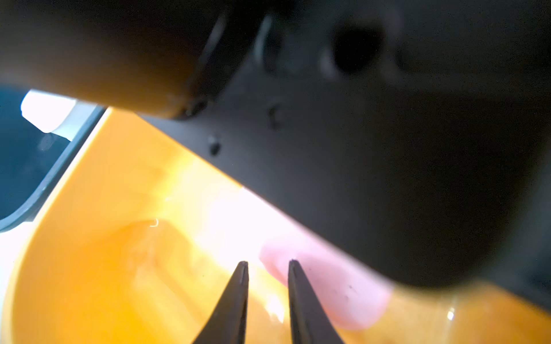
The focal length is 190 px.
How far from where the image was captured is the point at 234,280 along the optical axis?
0.08 metres

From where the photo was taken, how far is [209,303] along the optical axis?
10.6cm

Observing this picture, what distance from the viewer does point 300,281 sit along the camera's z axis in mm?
80

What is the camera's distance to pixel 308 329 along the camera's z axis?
0.06 meters

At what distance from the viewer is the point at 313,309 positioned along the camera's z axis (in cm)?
6.7

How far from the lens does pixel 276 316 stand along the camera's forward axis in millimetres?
97

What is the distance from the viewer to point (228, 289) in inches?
3.01
